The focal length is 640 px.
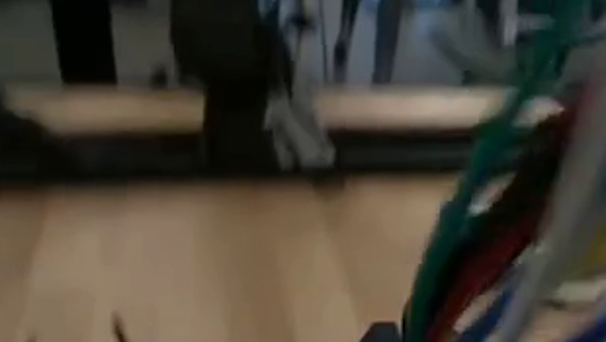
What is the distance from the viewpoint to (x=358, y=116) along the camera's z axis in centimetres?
65.7

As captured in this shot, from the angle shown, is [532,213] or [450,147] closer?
[532,213]

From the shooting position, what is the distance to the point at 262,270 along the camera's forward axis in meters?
0.470

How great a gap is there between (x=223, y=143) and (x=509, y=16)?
5.741 feet

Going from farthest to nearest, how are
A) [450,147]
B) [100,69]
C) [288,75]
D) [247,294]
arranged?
[100,69], [450,147], [288,75], [247,294]

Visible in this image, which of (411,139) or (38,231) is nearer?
(38,231)

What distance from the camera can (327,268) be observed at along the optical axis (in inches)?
18.71

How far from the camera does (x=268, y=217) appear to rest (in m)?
0.527

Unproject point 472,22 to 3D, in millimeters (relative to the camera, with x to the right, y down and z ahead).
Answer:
(604, -523, 2259)

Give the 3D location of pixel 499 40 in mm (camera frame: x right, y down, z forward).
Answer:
(659, -434, 2110)

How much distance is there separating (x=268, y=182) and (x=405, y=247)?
0.141 meters

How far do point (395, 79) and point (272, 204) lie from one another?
1.957m

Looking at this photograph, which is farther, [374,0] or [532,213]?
[374,0]

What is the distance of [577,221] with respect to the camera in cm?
6.4

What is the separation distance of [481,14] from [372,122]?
172.4 centimetres

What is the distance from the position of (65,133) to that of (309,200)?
0.214 metres

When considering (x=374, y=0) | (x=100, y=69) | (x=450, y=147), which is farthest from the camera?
(x=374, y=0)

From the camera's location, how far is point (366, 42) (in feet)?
7.954

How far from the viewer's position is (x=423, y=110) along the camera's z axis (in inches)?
27.00

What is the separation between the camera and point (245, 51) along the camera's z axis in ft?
1.599

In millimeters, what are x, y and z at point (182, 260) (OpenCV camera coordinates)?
(-89, 68, 471)

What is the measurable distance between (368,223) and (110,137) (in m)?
0.235

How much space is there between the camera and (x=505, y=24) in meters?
2.067
